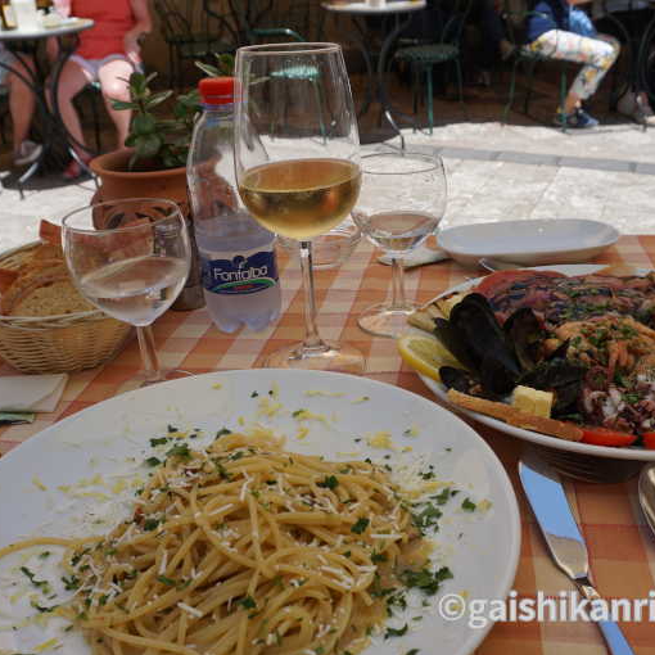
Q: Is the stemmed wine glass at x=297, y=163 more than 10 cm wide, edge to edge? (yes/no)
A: No.
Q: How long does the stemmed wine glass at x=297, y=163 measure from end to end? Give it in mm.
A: 215 mm.
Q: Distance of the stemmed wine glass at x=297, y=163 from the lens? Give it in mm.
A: 649 mm, roughly.
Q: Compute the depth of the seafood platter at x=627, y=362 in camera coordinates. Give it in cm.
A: Its depth is about 58.7 cm.
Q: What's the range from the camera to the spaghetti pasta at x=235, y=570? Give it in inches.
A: About 19.1 in from the camera.
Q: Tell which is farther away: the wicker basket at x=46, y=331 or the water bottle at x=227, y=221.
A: The water bottle lies farther out.
